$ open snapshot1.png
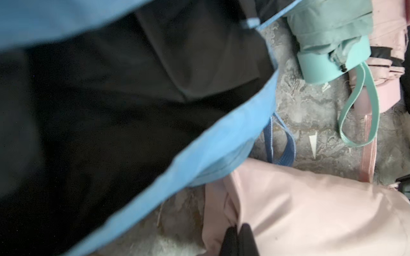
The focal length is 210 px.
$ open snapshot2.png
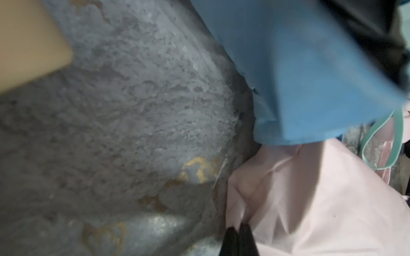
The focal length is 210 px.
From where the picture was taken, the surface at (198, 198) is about ten centimetres away.
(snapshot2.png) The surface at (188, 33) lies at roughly nine centimetres from the camera.
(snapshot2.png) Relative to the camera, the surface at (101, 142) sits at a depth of eight centimetres.
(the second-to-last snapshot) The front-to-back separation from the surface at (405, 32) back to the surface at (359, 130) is four centimetres.
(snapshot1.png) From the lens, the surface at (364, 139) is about nineteen centimetres away.
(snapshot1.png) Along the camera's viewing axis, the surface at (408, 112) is twenty-three centimetres out.
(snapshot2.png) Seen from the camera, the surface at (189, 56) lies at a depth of nine centimetres.
